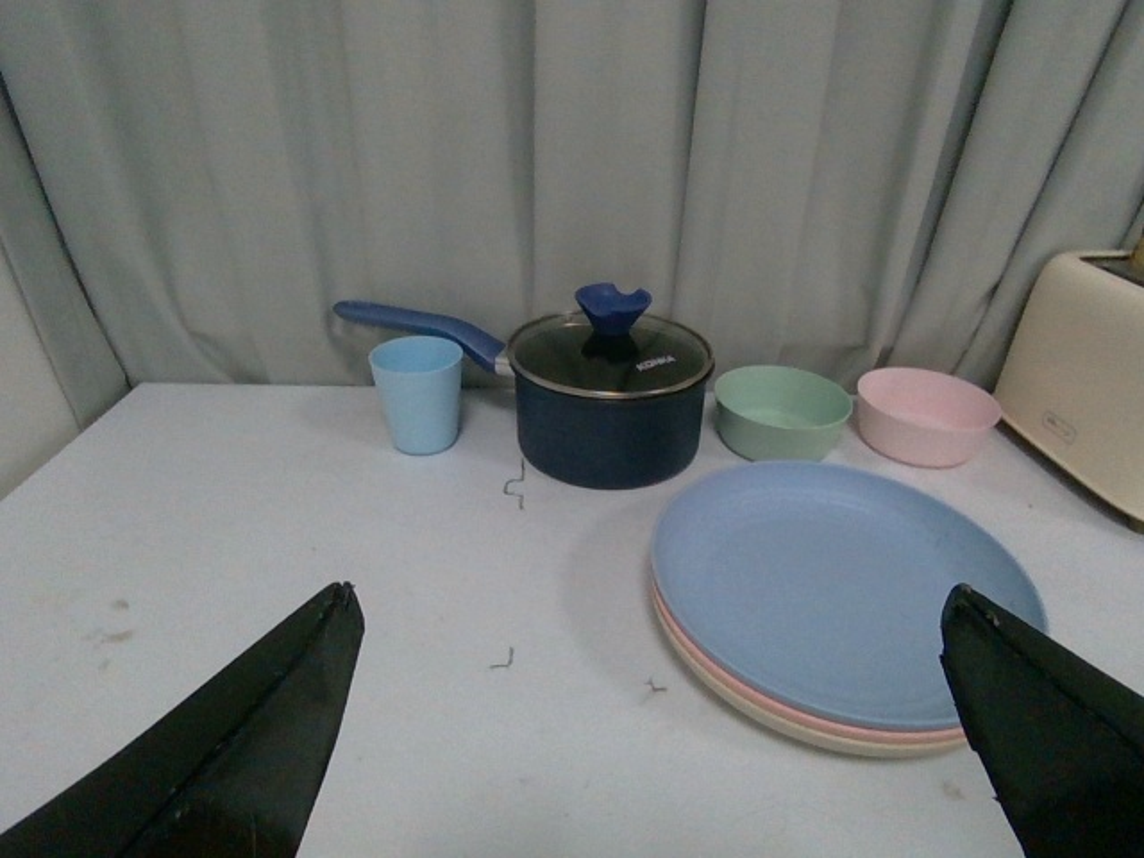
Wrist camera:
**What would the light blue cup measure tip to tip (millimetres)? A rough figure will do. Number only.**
102

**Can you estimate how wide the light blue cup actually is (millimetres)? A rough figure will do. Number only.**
63

